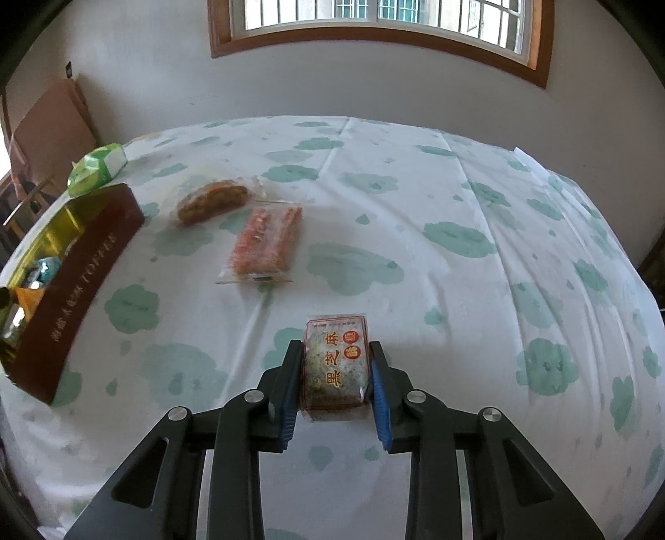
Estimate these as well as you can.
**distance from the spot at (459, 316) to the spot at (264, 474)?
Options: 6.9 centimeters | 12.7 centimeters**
12.7 centimeters

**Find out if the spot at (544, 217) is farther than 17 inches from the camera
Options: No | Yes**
No

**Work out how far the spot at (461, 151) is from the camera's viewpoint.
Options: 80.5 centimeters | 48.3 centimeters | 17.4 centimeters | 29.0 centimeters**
29.0 centimeters

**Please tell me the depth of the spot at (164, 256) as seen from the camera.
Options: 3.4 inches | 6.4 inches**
6.4 inches

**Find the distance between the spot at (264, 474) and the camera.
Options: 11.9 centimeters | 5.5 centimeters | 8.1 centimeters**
8.1 centimeters

